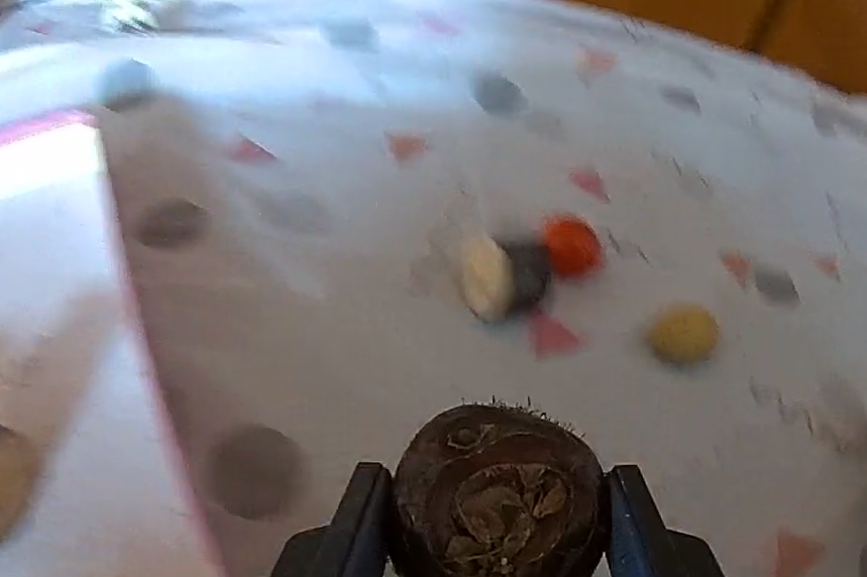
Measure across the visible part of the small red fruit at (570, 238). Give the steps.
Real size ≈ 2.9 cm
Edges: (563, 215), (584, 277)
Apparent size = √((584 − 563)² + (277 − 215)²) = 65 px
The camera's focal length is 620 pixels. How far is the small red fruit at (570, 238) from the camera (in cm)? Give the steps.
Depth = focal length × real size ÷ apparent size = 620 × 2.9 ÷ 65 = 27.7 cm
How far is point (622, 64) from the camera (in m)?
0.39
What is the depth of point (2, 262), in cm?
19.5
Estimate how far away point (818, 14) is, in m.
0.50
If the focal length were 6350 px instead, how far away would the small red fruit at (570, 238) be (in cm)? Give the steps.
Depth = focal length × real size ÷ apparent size = 6350 × 2.9 ÷ 65 = 283.3 cm
